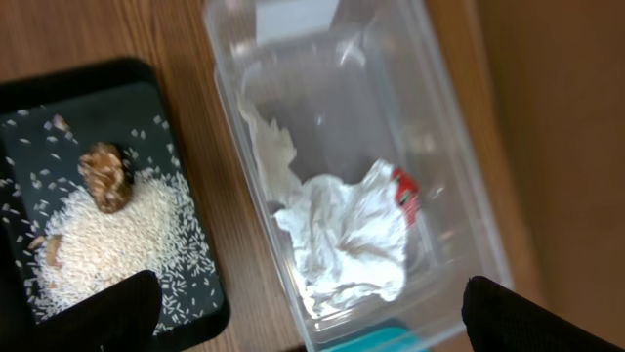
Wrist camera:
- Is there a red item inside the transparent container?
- Yes, a small red item is visible inside the transparent container.
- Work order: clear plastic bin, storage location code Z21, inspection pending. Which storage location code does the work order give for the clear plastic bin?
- The work order gives the storage location code Z21.
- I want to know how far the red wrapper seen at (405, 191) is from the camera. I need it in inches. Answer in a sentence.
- In this image, the depth of the red wrapper seen at (405, 191) is roughly 12.6in.
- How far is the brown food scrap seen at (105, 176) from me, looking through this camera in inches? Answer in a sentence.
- Seen from the camera, the brown food scrap seen at (105, 176) lies at a depth of 11.6in.
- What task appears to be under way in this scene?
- It appears that pieces of debris are being picked out of white grains and placed in a clear bin.
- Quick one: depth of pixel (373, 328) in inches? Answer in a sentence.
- The range from the camera to pixel (373, 328) is 13.9in.
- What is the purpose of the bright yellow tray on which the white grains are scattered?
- The tray beneath the white grains is black rather than yellow, and it appears to serve to hold the grains and the pieces among them.
